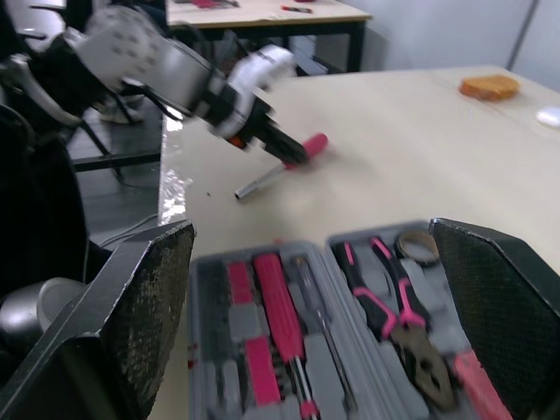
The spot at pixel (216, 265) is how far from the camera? It's roughly 31.1 cm from the lens.
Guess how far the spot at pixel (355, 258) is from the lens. Somewhere near 30.9 cm.
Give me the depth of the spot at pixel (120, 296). I'd estimate 5.8 cm.
